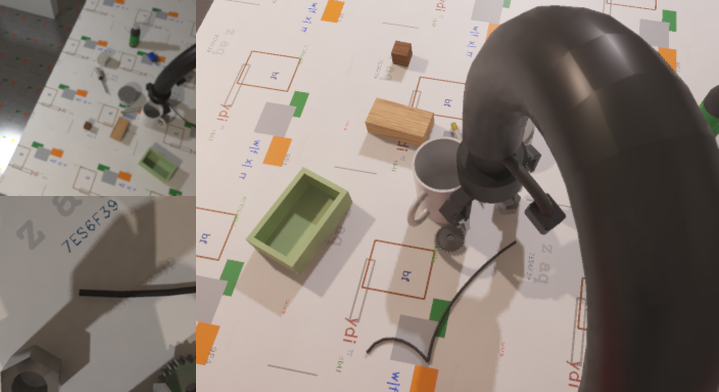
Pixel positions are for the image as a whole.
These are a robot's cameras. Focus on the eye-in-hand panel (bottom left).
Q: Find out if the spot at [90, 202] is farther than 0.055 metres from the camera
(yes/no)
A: yes
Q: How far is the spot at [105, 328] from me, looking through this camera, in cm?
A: Maybe 14.1 centimetres.
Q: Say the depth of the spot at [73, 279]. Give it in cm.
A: It's about 13.4 centimetres away.
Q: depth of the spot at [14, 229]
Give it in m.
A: I'd estimate 0.126 metres.
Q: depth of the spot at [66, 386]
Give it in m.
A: 0.147 metres, roughly.
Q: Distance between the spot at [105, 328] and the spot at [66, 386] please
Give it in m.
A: Just about 0.046 metres.
